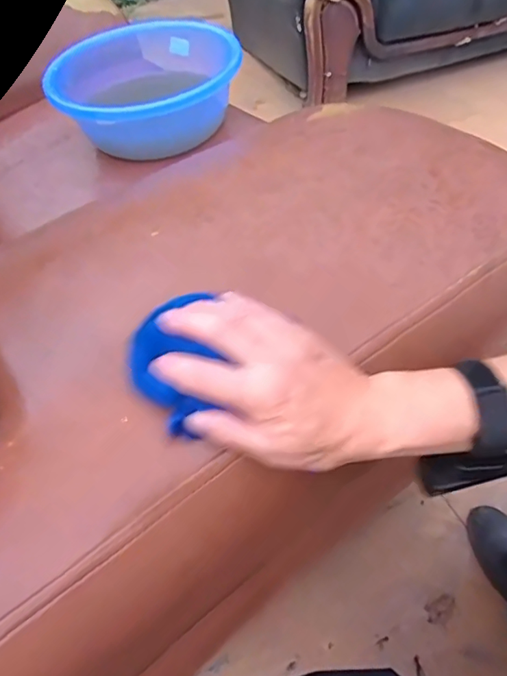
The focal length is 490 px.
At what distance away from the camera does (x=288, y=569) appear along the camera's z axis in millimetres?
783

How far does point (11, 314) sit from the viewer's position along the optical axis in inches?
16.58

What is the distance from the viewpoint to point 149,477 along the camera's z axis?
32.3cm

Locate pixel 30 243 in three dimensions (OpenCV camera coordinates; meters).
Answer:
(-0.240, -0.102, 0.522)

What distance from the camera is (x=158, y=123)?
0.798 m

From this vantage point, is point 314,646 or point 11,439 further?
point 314,646

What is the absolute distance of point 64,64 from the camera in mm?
873

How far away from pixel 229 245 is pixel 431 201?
0.210m

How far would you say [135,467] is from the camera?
325 mm

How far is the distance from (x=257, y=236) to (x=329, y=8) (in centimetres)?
156.6

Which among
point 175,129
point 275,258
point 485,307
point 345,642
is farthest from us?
point 175,129

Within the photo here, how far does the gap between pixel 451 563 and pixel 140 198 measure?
0.736 metres

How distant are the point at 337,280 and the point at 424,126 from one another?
0.318m

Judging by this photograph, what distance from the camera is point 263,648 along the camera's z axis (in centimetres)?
73.8

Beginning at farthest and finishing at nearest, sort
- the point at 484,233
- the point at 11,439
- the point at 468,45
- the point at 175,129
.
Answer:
1. the point at 468,45
2. the point at 175,129
3. the point at 484,233
4. the point at 11,439

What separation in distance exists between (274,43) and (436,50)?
62.9 centimetres

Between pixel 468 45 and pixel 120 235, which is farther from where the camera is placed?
pixel 468 45

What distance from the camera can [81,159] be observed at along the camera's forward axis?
34.28 inches

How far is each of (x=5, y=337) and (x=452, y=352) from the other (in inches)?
17.60

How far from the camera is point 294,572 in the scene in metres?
0.781

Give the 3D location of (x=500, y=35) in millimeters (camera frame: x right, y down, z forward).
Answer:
(975, -1191, 1915)

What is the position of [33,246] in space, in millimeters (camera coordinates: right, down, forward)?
(-231, -96, 509)
